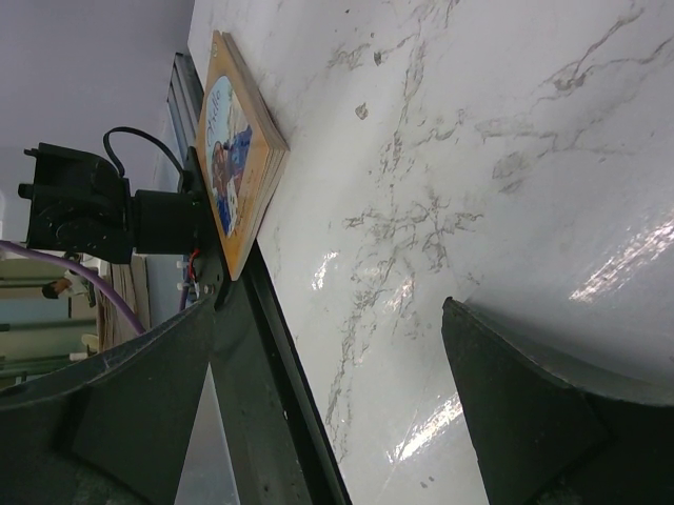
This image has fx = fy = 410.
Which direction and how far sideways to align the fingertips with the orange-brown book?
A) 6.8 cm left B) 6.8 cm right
A)
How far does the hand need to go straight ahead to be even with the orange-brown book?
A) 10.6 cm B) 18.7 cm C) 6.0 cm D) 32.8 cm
B)
